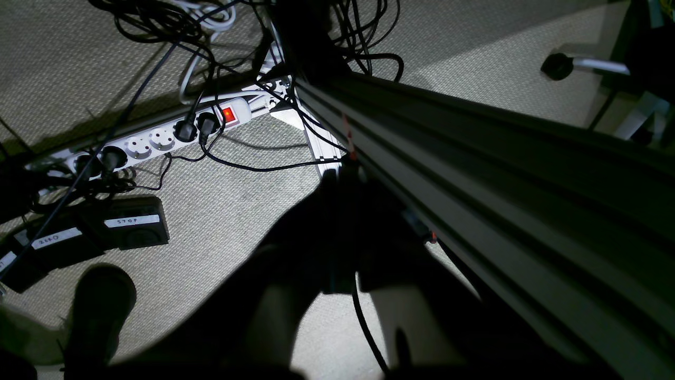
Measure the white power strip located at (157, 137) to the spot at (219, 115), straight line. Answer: Around 0.113 m
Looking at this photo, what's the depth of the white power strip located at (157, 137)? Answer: Around 0.503 m
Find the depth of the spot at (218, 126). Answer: Around 0.517 m
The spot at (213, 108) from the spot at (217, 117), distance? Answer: Around 0.015 m
